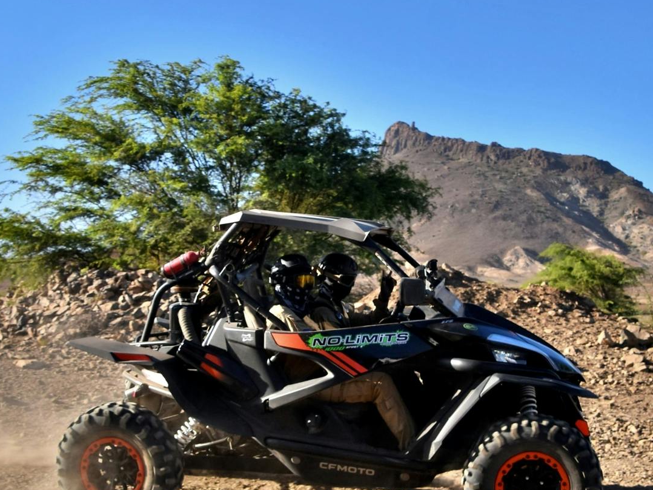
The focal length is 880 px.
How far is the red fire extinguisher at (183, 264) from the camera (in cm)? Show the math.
Edge pixels: (161, 273), (201, 253)
Actual span ≈ 34.7 cm
Span in the image = sqrt((201 - 161)^2 + (273 - 253)^2) = 45 px
Distance from the camera = focal length * actual span / span in the image = 880 * 34.7 / 45 = 678.6 cm
